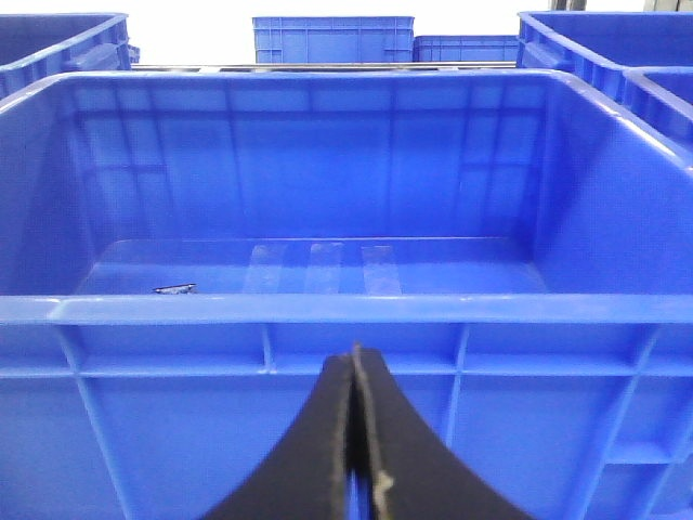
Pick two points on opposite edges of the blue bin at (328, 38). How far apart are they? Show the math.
True size: about 30.7 cm
Opposite edges: (255, 39), (413, 39)
Size in the image = 413 - 255 = 158 px
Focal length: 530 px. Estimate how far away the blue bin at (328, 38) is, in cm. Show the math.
Distance from the camera = focal length * true size / size in the image = 530 * 30.7 / 158 = 103.0 cm
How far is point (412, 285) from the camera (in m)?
0.431
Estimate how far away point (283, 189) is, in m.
0.458
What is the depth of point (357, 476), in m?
0.099
